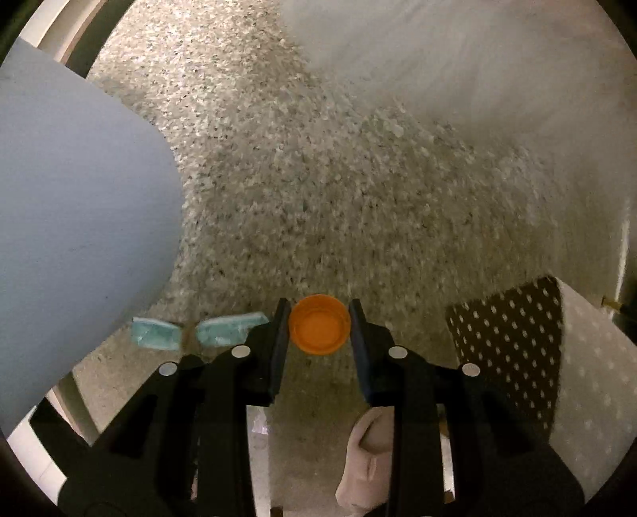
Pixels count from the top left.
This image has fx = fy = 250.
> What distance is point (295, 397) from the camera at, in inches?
8.1 inches
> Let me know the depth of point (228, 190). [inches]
7.0 inches
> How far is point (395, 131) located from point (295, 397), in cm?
25.9 centimetres
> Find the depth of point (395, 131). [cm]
18.3 centimetres
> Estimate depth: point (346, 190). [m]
0.184 metres
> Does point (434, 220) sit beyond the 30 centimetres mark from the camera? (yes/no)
no
